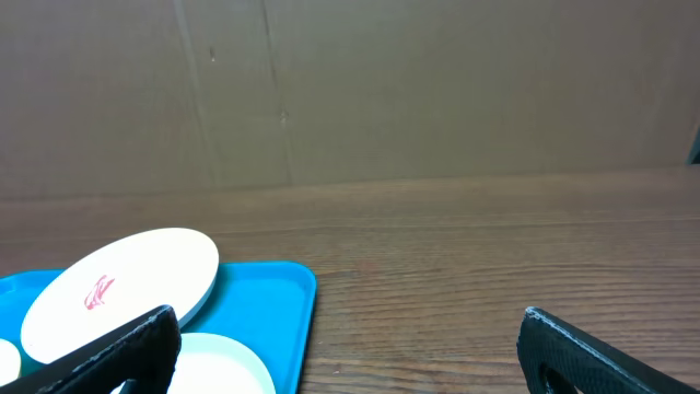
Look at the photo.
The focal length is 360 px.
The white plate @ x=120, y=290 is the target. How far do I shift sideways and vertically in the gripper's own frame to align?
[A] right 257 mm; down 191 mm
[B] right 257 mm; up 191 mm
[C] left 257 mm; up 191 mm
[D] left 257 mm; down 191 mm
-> D
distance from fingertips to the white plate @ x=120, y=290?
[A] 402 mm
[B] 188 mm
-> A
